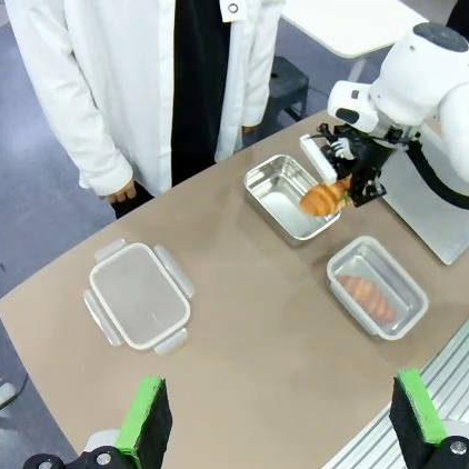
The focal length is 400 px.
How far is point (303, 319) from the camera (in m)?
0.736
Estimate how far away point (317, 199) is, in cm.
66.1
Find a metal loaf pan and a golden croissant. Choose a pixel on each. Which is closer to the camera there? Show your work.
Metal loaf pan: pixel (277, 183), depth ≈ 84.3 cm
Golden croissant: pixel (363, 291), depth ≈ 74.4 cm
Comparison: 74.4 < 84.3
Closer: golden croissant
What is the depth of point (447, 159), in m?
0.982
